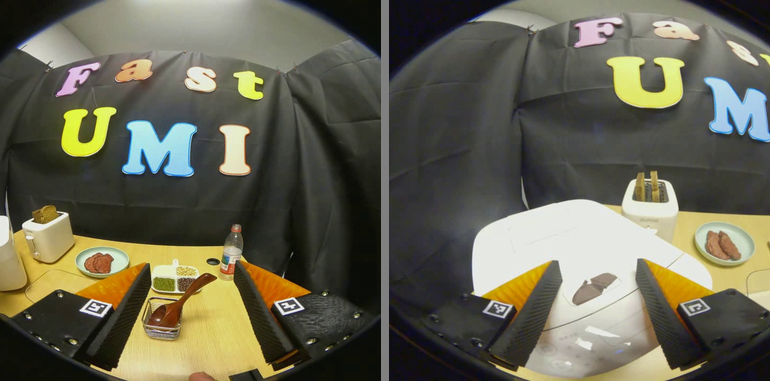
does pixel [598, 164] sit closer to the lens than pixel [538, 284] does No
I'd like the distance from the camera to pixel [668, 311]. 0.058 metres
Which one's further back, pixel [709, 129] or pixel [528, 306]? Pixel [709, 129]
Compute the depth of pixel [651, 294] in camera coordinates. 0.085 metres
